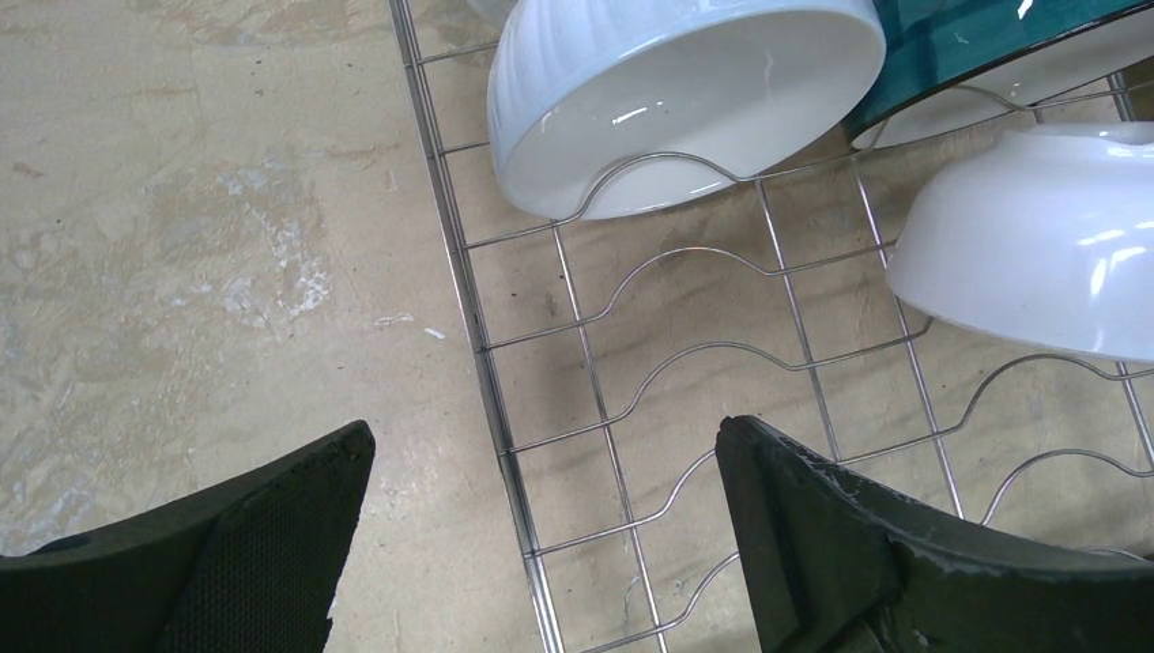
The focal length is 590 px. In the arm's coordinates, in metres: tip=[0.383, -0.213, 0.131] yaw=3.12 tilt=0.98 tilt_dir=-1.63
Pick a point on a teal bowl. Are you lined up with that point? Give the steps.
Teal bowl: pixel (1015, 48)
Going straight down, the gripper lands at: (553, 426)
Error right in the image ≈ 0.127 m
Error up in the image ≈ 0.105 m
Image right, in the arm's axes = (cos(yaw), sin(yaw)) = (cos(3.12), sin(3.12)) = (-1.000, 0.022)
Image up, in the arm's axes = (-sin(yaw), cos(yaw)) = (-0.022, -1.000)
Move = error right × image right + error up × image up = 0.127 × (-1.000, 0.022) + 0.105 × (-0.022, -1.000) = (-0.129, -0.102) m
New position = tip + move = (0.383, -0.213) + (-0.129, -0.102) = (0.254, -0.315) m
Distance to move = √((-0.129)² + (-0.102)²) = 0.164 m
Lined up (within 0.02 m)? 0.164 ≥ 0.02, so no
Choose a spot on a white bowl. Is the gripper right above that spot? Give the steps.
White bowl: pixel (1024, 255)
Going straight down, the gripper lands at: (553, 426)
Error right in the image ≈ 0.134 m
Error up in the image ≈ 0.050 m
Image right, in the arm's axes = (cos(yaw), sin(yaw)) = (cos(3.12), sin(3.12)) = (-1.000, 0.022)
Image up, in the arm's axes = (-sin(yaw), cos(yaw)) = (-0.022, -1.000)
Move = error right × image right + error up × image up = 0.134 × (-1.000, 0.022) + 0.050 × (-0.022, -1.000) = (-0.135, -0.047) m
New position = tip + move = (0.383, -0.213) + (-0.135, -0.047) = (0.248, -0.260) m
Distance to move = √((-0.135)² + (-0.047)²) = 0.143 m
Lined up (within 0.02 m)? 0.143 ≥ 0.02, so no
